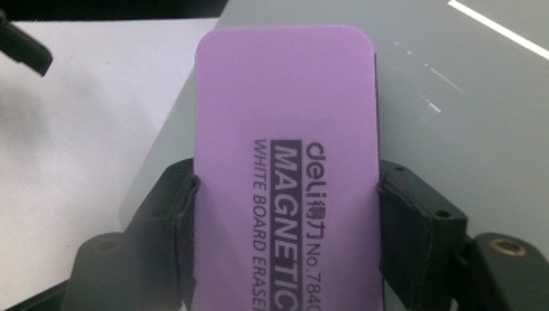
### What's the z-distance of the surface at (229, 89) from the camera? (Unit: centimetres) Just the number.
9.2

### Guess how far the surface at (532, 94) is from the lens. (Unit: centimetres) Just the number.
10.3

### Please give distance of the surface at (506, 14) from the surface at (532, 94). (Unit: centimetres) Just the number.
2.6

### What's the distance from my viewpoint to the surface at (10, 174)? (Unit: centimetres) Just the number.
24.0

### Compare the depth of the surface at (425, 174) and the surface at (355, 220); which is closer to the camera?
surface at (355, 220)

